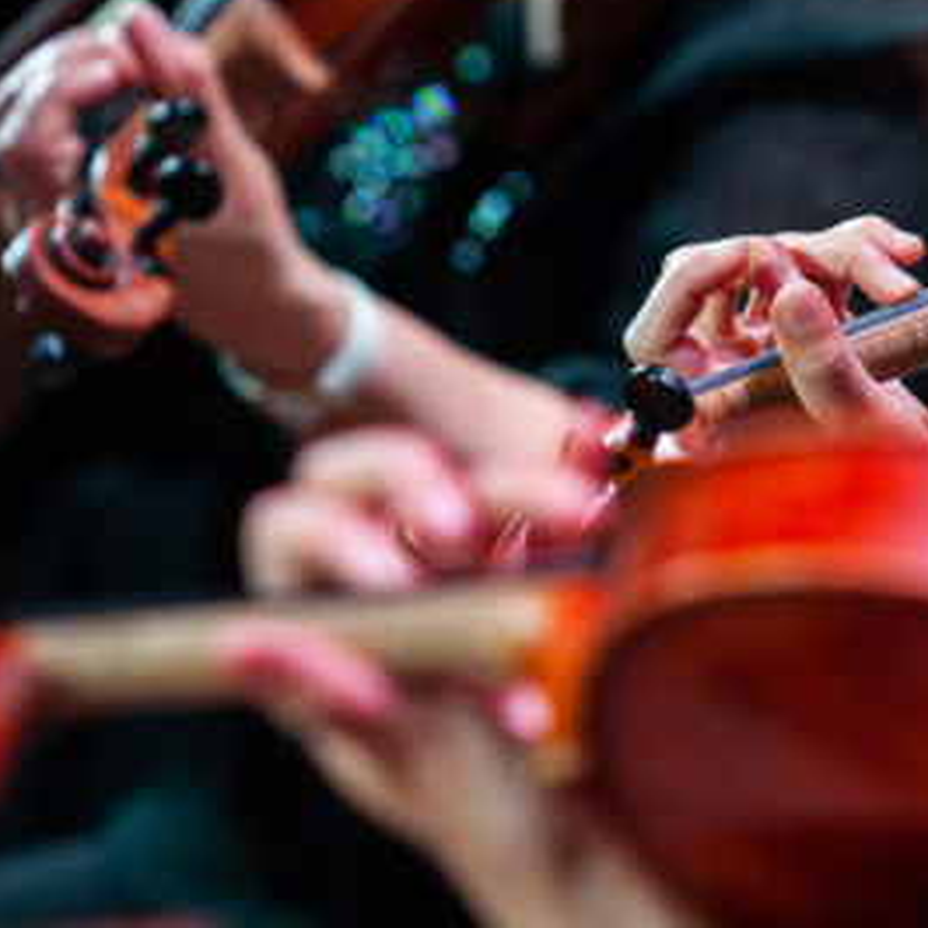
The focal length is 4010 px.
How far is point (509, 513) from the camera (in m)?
1.171
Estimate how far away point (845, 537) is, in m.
0.990
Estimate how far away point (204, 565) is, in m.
1.761
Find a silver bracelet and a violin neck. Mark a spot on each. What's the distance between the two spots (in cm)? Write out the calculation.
Silver bracelet: at (327, 376), depth ~ 155.6 cm
Violin neck: at (215, 628), depth ~ 104.4 cm
Difference across the image ~ 5.2 cm
Depth difference = 155.6 - 104.4 = 51.2 cm
Straight-line distance = sqrt(difference across the image**2 + depth difference**2) = sqrt(5.2**2 + 51.2**2) = 51.5 cm
